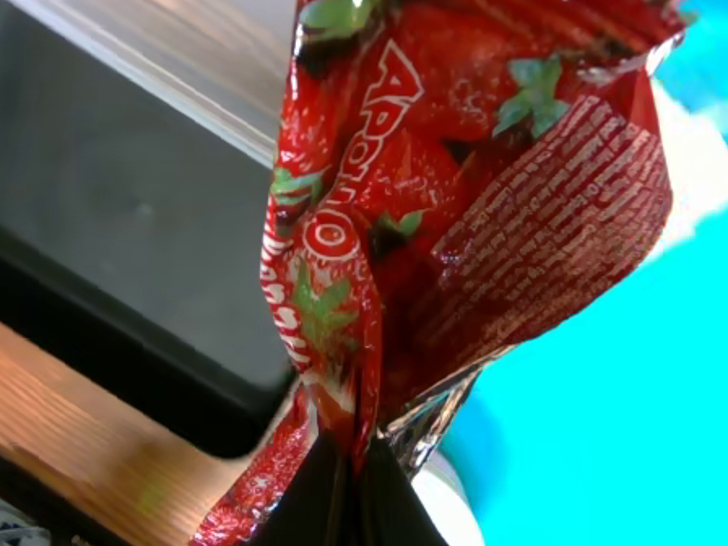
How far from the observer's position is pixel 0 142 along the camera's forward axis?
310mm

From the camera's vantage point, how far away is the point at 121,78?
11.25 inches

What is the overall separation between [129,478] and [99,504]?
0.130 ft

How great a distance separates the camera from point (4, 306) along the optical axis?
0.325 meters

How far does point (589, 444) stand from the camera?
29.8 centimetres

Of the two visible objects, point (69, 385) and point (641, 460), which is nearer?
point (641, 460)

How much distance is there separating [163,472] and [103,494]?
60 mm

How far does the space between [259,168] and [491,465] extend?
0.218 metres

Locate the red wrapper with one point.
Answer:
(465, 220)

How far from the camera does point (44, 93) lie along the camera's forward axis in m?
0.296

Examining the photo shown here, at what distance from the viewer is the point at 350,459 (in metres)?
0.081

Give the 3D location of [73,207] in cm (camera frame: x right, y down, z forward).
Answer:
(-17.6, -4.0, 31.4)

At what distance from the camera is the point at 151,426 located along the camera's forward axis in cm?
35.1

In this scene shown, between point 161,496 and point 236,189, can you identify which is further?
point 161,496

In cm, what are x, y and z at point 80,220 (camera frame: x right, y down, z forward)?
(-17.3, -3.2, 31.6)

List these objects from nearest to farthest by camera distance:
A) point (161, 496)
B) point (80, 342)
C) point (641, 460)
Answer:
1. point (641, 460)
2. point (80, 342)
3. point (161, 496)

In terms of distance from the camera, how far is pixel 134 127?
0.960 feet

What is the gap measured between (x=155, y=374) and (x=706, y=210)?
31.7 centimetres
